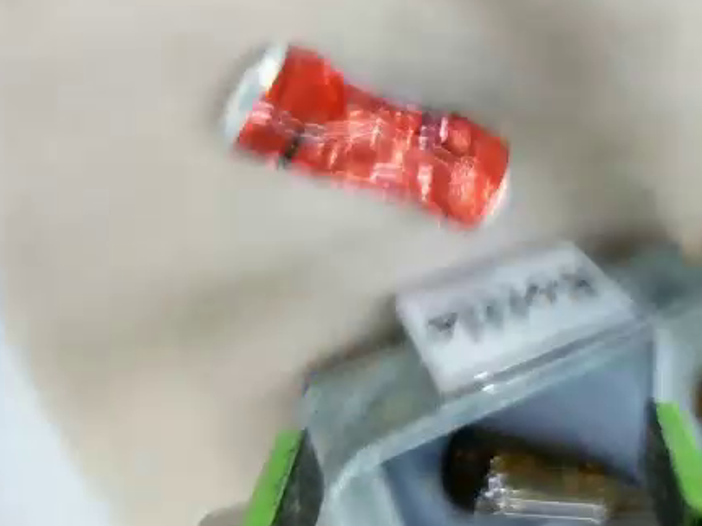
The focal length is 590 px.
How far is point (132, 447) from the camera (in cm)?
31.0
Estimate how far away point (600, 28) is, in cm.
31.2
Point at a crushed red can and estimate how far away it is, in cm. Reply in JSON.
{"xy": [295, 113], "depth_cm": 24.4}
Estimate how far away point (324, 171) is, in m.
0.27
